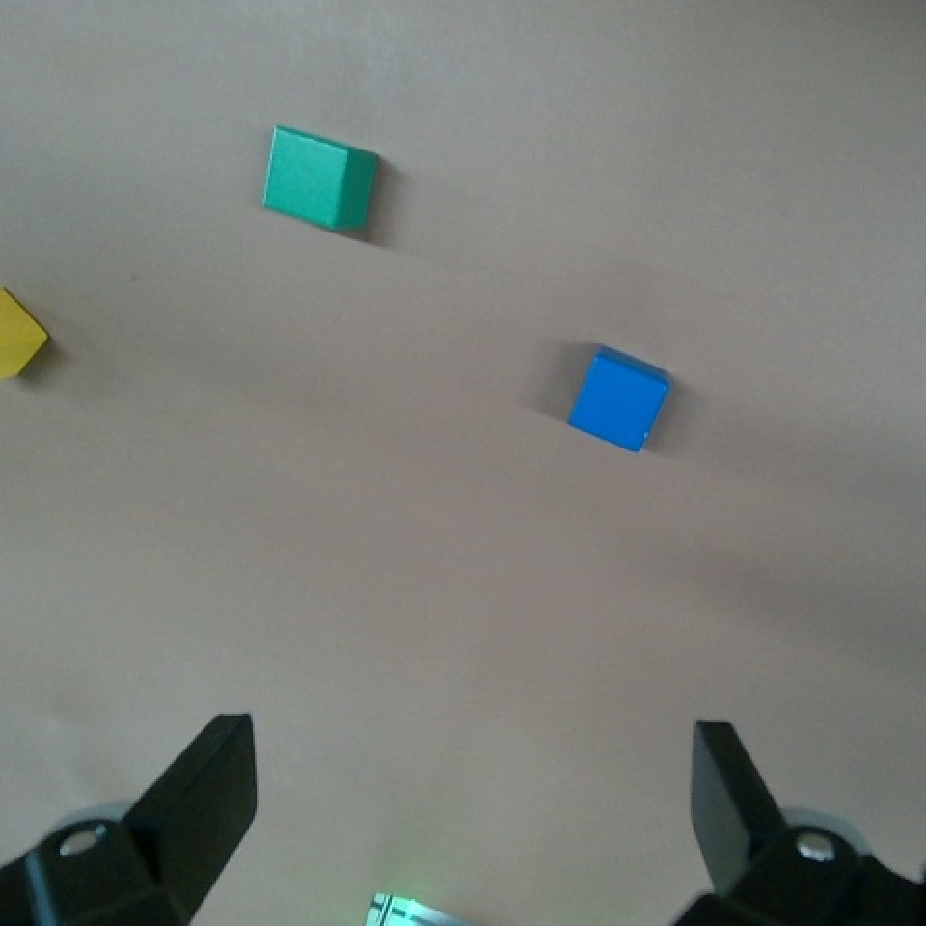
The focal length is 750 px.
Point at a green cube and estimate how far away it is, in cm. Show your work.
Location: (319, 182)
Endpoints: (268, 166), (370, 195)
Apparent span = sqrt((370 - 268)^2 + (195 - 166)^2) = 106 px
Physical span: about 6.4 cm
Depth = focal length * physical span / apparent span = 750 * 6.4 / 106 = 45.3 cm
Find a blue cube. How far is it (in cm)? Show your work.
Location: (624, 394)
Endpoints: (582, 383), (657, 415)
Apparent span = sqrt((657 - 582)^2 + (415 - 383)^2) = 82 px
Physical span: about 5.1 cm
Depth = focal length * physical span / apparent span = 750 * 5.1 / 82 = 46.6 cm
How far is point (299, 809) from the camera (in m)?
0.679
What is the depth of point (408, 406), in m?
0.541
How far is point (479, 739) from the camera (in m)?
0.624
